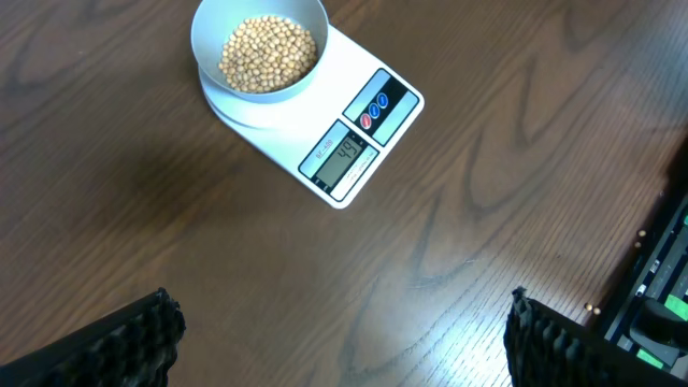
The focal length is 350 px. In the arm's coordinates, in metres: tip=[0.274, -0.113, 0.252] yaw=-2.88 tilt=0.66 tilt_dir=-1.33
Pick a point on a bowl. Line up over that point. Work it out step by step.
Bowl: at (226, 19)
Where the gripper would land: (339, 280)
Error right in the image ~ -0.112 m
Error up in the image ~ 0.241 m
Image right, in the arm's axes = (cos(yaw), sin(yaw)) = (cos(-2.88), sin(-2.88)) = (-0.966, -0.259)
Image up, in the arm's axes = (-sin(yaw), cos(yaw)) = (0.259, -0.966)
Move = error right * image right + error up * image up = -0.112 * (-0.966, -0.259) + 0.241 * (0.259, -0.966) = (0.171, -0.204) m
New position = tip + move = (0.274, -0.113) + (0.171, -0.204) = (0.445, -0.317) m
Distance to move = sqrt(0.171**2 + (-0.204)**2) = 0.266 m
Already lined up (within 0.02 m)? 0.266 >= 0.02, so no
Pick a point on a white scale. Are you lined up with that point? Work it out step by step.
White scale: at (328, 132)
Where the gripper would land: (339, 280)
Error right in the image ~ -0.014 m
Error up in the image ~ 0.146 m
Image right, in the arm's axes = (cos(yaw), sin(yaw)) = (cos(-2.88), sin(-2.88)) = (-0.966, -0.259)
Image up, in the arm's axes = (-sin(yaw), cos(yaw)) = (0.259, -0.966)
Move = error right * image right + error up * image up = -0.014 * (-0.966, -0.259) + 0.146 * (0.259, -0.966) = (0.051, -0.137) m
New position = tip + move = (0.274, -0.113) + (0.051, -0.137) = (0.325, -0.250) m
Distance to move = sqrt(0.051**2 + (-0.137)**2) = 0.146 m
Lined up (within 0.02 m)? 0.146 >= 0.02, so no
